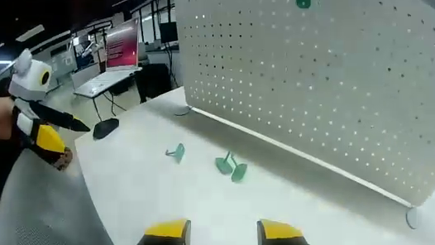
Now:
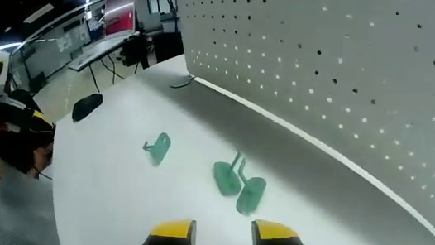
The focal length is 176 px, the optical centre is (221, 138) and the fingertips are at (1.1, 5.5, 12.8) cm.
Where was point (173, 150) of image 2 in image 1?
[187, 155]
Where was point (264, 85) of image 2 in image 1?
[249, 114]
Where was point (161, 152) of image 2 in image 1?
[180, 156]
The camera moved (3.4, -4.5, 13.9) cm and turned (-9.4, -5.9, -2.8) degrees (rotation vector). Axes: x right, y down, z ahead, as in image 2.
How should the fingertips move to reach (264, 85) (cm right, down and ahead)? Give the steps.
Match in image 1: (249, 114)
Lens distortion: small
Without the rotation = (249, 114) rotated by (9.4, 5.9, 2.8) degrees = (271, 85)
Parallax in x = 271 - 264 = 7 px, too small to triangulate
Estimated depth ≈ 24.8 cm
Right of the camera ≈ 6.4 cm
Down from the camera ≈ -7.9 cm
From the fingertips = (right, down, depth) - fingertips = (6.4, -7.9, 24.8) - (1.1, 5.5, 12.8) = (5.3, -13.4, 12.0) cm
Between the fingers? no
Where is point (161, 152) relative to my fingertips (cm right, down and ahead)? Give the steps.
Match in image 1: (180, 156)
Lens distortion: small
Without the rotation = (180, 156) rotated by (9.4, 5.9, 2.8) degrees = (199, 125)
Parallax in x = 199 - 161 = 38 px
Pixels from centre = 199 - 221 = -22 px
Depth = (focal length · move right - pixels from centre · move ahead) / parallax = (176 · 3.4 - (-22) · 13.9) / 38 = (598.4 - (-305.8)) / 38 = 904.2 / 38 = 23.8 cm
Right of the camera ≈ -8.4 cm
Down from the camera ≈ 2.0 cm
From the fingertips = (right, down, depth) - fingertips = (-8.4, 2.0, 23.8) - (1.1, 5.5, 12.8) = (-9.5, -3.5, 11.0) cm
Between the fingers? no
